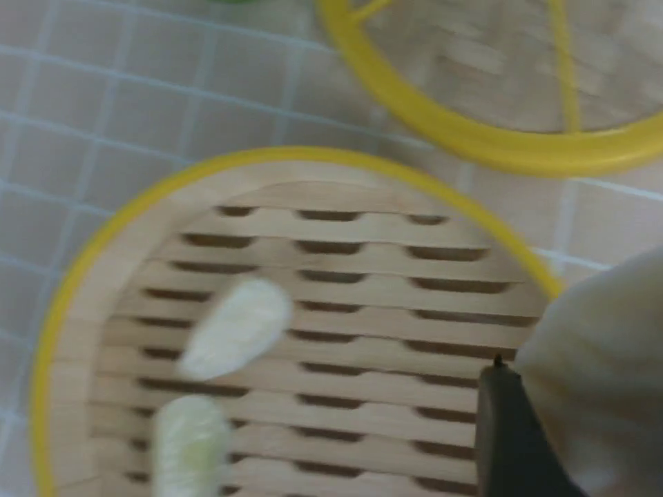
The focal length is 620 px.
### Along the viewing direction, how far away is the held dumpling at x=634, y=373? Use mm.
116 mm

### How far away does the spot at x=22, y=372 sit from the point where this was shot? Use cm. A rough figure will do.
33 cm

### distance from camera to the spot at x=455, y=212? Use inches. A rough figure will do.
10 in

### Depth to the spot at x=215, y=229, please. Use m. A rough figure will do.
0.29 m

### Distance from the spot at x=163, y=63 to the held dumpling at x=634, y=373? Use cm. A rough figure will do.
30 cm

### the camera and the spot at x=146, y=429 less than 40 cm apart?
yes

